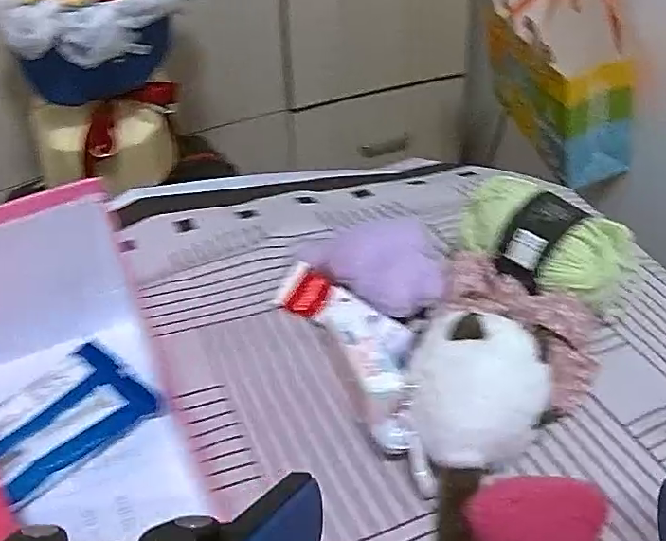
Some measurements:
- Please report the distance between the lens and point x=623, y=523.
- 31.8 cm
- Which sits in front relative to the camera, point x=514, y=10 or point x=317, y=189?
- point x=317, y=189
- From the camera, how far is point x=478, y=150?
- 136.0 cm
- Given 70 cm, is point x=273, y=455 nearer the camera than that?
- yes
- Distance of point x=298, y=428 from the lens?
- 39.2 cm
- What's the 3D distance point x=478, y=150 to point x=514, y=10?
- 50.5 cm
